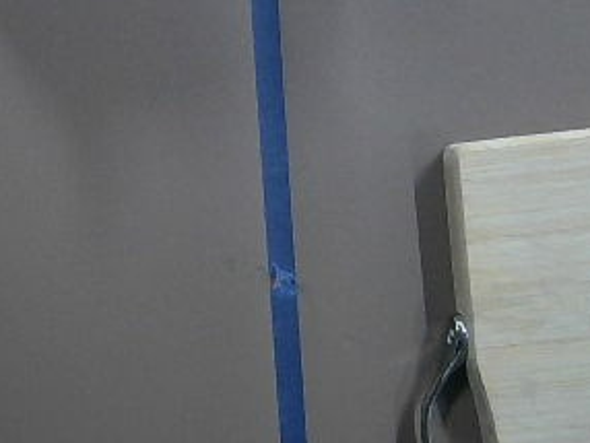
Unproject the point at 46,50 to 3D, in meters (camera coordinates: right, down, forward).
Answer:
(-0.090, -0.062, 0.340)

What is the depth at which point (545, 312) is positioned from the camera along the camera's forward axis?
1.161 ft

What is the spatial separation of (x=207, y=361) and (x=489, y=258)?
0.356 ft

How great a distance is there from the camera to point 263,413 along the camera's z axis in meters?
0.359

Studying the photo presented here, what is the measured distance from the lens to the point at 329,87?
35.3 cm

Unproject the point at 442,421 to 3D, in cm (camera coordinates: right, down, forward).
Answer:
(5.4, 7.4, 36.7)

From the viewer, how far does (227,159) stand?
0.351 m

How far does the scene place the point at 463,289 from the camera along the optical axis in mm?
353

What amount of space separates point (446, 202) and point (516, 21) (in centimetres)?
7.1

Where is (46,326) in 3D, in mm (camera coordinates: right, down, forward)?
(-91, 39, 347)

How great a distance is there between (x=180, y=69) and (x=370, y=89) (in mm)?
70

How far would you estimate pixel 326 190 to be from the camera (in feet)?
1.168

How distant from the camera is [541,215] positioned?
0.351 meters

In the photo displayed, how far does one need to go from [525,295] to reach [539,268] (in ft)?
0.035

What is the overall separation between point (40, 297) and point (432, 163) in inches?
5.99

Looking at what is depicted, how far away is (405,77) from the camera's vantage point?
1.168 feet

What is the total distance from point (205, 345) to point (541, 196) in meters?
0.132

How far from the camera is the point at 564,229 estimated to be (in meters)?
0.352
